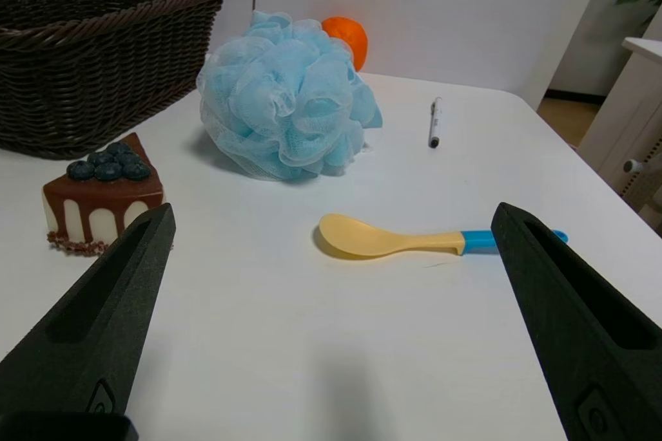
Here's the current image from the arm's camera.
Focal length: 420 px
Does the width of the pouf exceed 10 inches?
No.
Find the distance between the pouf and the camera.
Approx. 11.5 inches.
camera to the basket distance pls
Approx. 11.3 inches.
